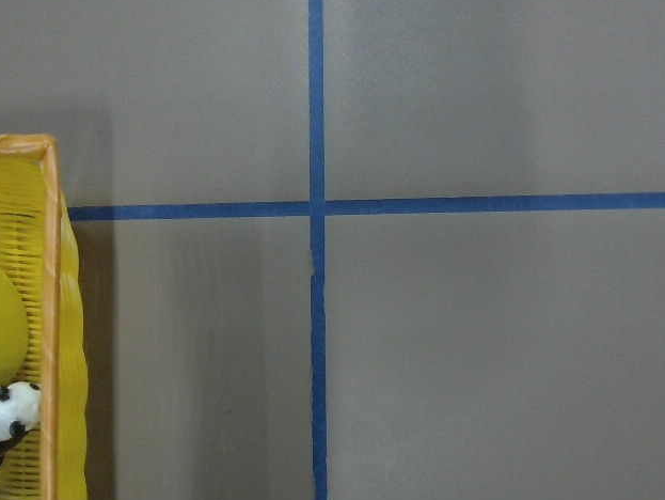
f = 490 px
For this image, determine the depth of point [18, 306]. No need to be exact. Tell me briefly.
The image puts point [18, 306] at a depth of 34 cm.
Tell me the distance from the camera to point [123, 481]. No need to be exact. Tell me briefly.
Judging by eye, point [123, 481] is 35 cm from the camera.
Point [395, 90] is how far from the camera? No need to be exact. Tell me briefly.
The depth of point [395, 90] is 33 cm.
